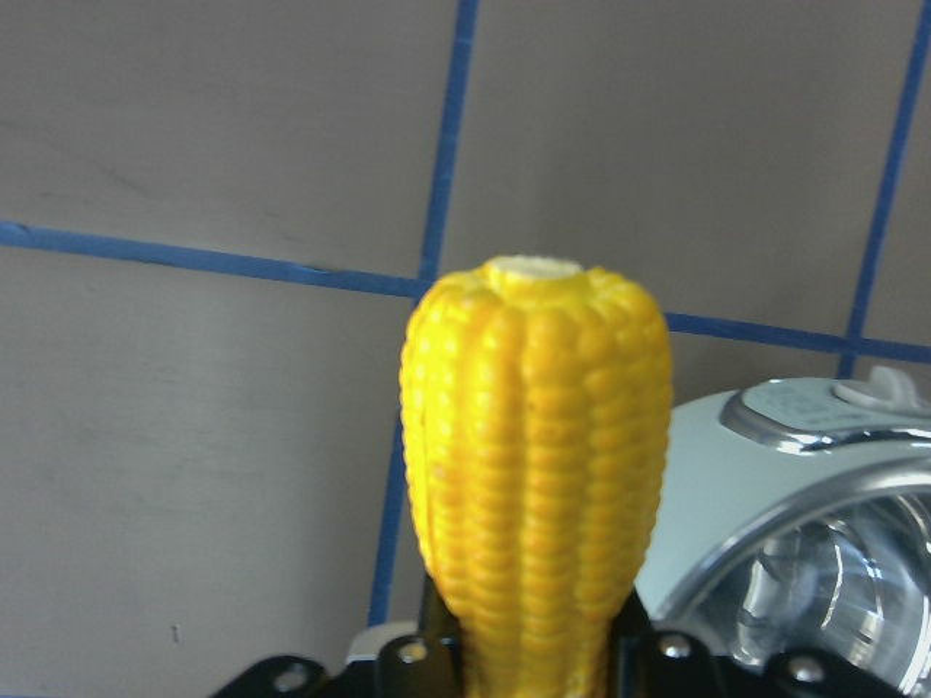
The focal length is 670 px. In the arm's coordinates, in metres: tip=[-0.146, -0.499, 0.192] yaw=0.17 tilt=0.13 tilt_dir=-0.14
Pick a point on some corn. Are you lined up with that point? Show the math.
Corn: pixel (538, 367)
Going straight down, the gripper lands at: (521, 592)
Error right in the image ≈ -0.007 m (measured in the arm's xy plane; from this camera angle, the point appears right of the landing spot)
Error up in the image ≈ 0.063 m
Image right, in the arm's axes = (cos(yaw), sin(yaw)) = (cos(0.17), sin(0.17)) = (0.986, 0.169)
Image up, in the arm's axes = (-sin(yaw), cos(yaw)) = (-0.169, 0.986)
Move = error right · image right + error up · image up = -0.007 · (0.986, 0.169) + 0.063 · (-0.169, 0.986) = (-0.018, 0.061) m
Target = tip + move = (-0.146, -0.499) + (-0.018, 0.061) = (-0.164, -0.438) m
Length of the move = √((-0.018)² + 0.061²) = 0.064 m
Lined up (within 0.02 m)? 0.064 ≥ 0.02, so no
